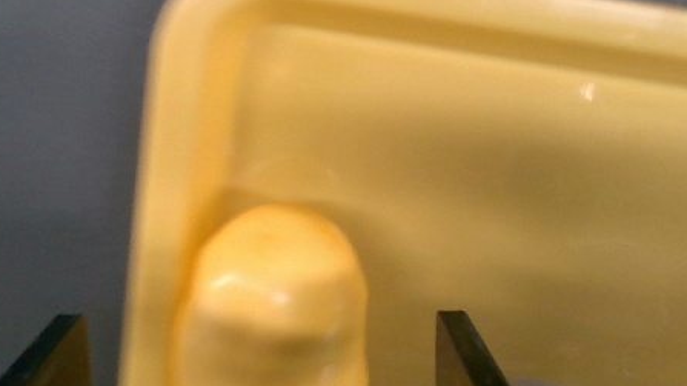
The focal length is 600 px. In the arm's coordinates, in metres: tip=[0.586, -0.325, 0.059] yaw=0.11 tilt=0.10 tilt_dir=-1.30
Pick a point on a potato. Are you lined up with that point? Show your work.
Potato: pixel (272, 345)
Going straight down, the gripper lands at: (265, 338)
Offset right in the image ≈ 0.002 m
Offset up in the image ≈ -0.002 m
Image right, in the arm's axes = (cos(yaw), sin(yaw)) = (cos(0.11), sin(0.11)) = (0.994, 0.110)
Image up, in the arm's axes = (-sin(yaw), cos(yaw)) = (-0.110, 0.994)
Move = offset right × image right + offset up × image up = 0.002 × (0.994, 0.110) + (-0.002) × (-0.110, 0.994) = (0.002, -0.002) m
New position = tip + move = (0.586, -0.325) + (0.002, -0.002) = (0.588, -0.327) m
Length of the move = √(0.002² + (-0.002)²) = 0.003 m
Lined up (within 0.02 m)? 0.003 < 0.02, so yes
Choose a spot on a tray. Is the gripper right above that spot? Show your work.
Tray: pixel (541, 199)
Going straight down, the gripper lands at: (265, 338)
Offset right in the image ≈ 0.099 m
Offset up in the image ≈ 0.023 m
Image right, in the arm's axes = (cos(yaw), sin(yaw)) = (cos(0.11), sin(0.11)) = (0.994, 0.110)
Image up, in the arm's axes = (-sin(yaw), cos(yaw)) = (-0.110, 0.994)
Move = offset right × image right + offset up × image up = 0.099 × (0.994, 0.110) + 0.023 × (-0.110, 0.994) = (0.096, 0.034) m
New position = tip + move = (0.586, -0.325) + (0.096, 0.034) = (0.682, -0.291) m
Length of the move = √(0.096² + 0.034²) = 0.102 m
Lined up (within 0.02 m)? 0.102 ≥ 0.02, so no
